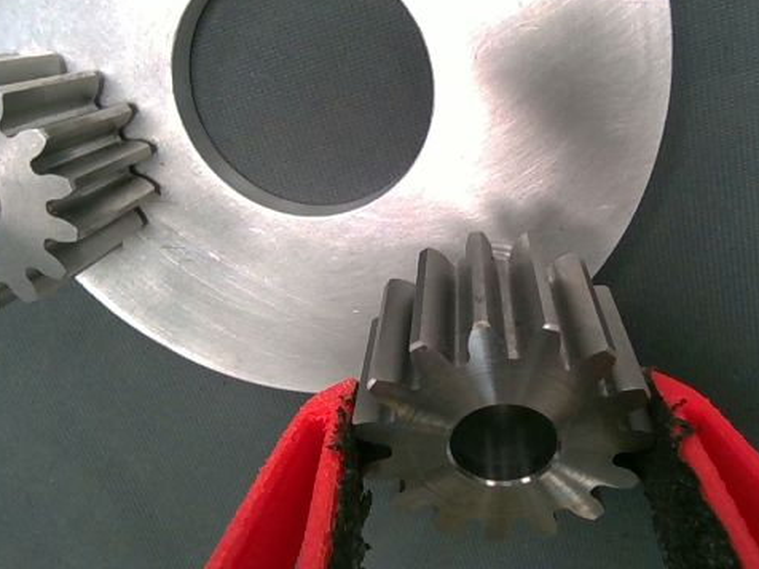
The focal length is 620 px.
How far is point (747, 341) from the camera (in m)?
0.14
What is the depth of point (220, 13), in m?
0.12
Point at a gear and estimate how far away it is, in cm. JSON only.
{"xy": [29, 198], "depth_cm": 9.7}
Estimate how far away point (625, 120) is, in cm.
11.4
